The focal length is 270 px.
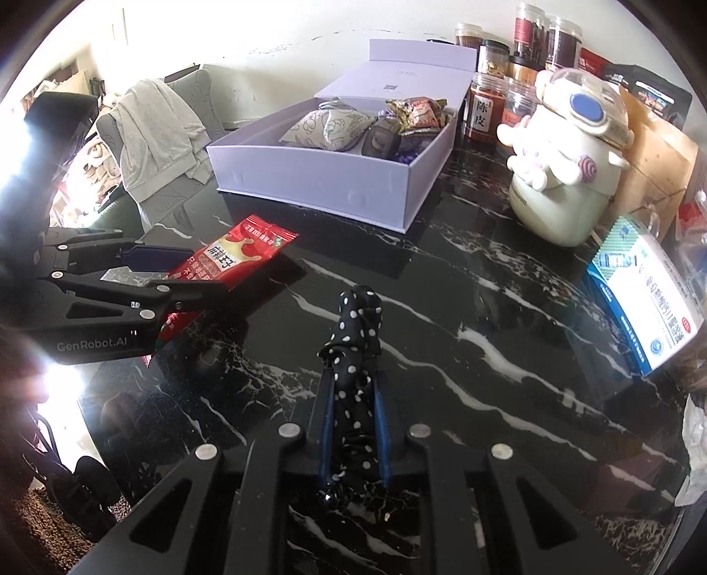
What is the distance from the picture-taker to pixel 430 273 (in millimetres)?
186

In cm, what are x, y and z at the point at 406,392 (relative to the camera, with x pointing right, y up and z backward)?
(3.0, -4.7, -13.9)

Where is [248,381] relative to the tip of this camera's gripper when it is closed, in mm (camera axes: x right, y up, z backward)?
(-60, -7, -15)

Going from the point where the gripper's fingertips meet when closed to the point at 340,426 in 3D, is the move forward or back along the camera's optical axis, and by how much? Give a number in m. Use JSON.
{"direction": "back", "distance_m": 0.031}

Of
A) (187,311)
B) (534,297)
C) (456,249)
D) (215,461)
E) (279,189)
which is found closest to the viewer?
(215,461)

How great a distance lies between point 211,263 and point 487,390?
0.20 meters

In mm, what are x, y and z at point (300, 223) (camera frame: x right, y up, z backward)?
(-44, 71, -224)

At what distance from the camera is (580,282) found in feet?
0.58

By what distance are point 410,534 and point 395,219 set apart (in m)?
0.21

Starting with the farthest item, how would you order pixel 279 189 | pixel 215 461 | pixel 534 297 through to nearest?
pixel 279 189 > pixel 534 297 > pixel 215 461

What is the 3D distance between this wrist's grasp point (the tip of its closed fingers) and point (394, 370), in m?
0.03

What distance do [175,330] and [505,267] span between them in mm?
241

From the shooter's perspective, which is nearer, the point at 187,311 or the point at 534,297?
the point at 187,311

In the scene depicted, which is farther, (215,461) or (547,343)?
(547,343)

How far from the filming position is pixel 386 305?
0.17 meters

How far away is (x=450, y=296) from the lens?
0.17 meters

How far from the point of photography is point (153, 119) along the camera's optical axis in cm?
53.3

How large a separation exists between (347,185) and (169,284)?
148 millimetres

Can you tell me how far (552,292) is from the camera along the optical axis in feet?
0.57

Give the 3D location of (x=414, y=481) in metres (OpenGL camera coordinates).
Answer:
(0.018, -0.050, -0.064)

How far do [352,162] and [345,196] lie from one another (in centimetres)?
3.4

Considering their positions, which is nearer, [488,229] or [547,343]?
[547,343]

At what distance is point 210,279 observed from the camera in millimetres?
162

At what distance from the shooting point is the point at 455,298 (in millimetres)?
173

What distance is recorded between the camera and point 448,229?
0.21m

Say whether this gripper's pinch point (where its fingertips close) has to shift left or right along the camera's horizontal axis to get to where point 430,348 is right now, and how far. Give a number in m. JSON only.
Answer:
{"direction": "right", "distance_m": 0.045}

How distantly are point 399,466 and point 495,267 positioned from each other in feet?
0.57
